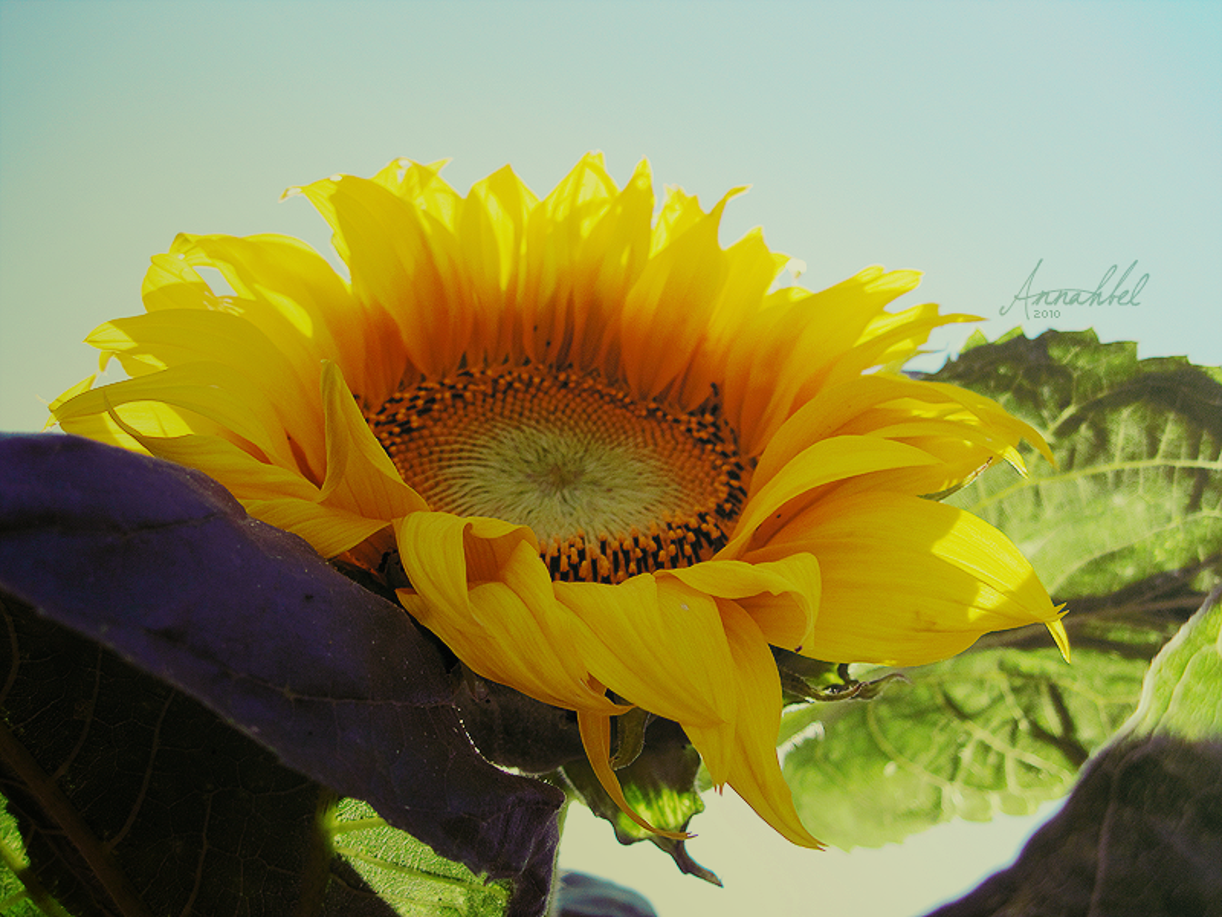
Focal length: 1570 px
Between the flower disc @ x=568, y=466 and the yellow petal @ x=908, y=578, the one that comes first in depth is the yellow petal.
Along the camera's viewing axis, the green leaf @ x=956, y=742 is 44.9 centimeters out.
Looking at the spot at x=1187, y=399 and the spot at x=529, y=740, the one further back is the spot at x=1187, y=399.
The distance between the camera and the spot at x=550, y=508 comes out to 39.6 centimeters.
